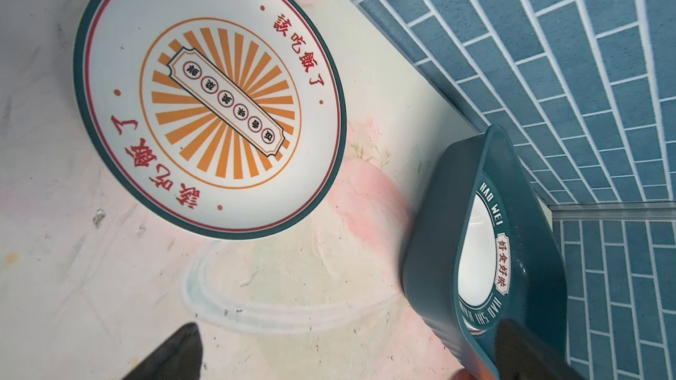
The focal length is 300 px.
(1) can u tell if the plate @ [211, 95] is left or right of gripper
1) left
2) right
Solution: 1)
(2) Along the tool's pointing axis, how far past the tip is the plate @ [211, 95]?
1) 87 cm
2) 26 cm
3) 48 cm
4) 14 cm
Solution: 4)
(3) According to the camera on the gripper, do we move up or down to point at the plate @ [211, 95]?
1) up
2) down
Solution: 1)
